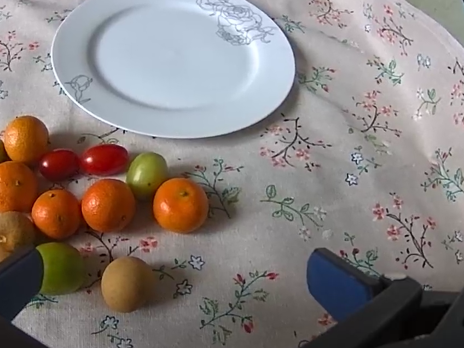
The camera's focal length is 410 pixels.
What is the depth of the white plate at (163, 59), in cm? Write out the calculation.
Physical size: about 20.3 cm
Edges: (51, 60), (294, 60)
Size in pixels = 294 - 51 = 243 px
Depth = focal length * physical size / size in pixels = 410 * 20.3 / 243 = 34.3 cm
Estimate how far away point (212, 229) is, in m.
0.249
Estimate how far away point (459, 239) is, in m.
0.248
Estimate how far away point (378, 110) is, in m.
0.327
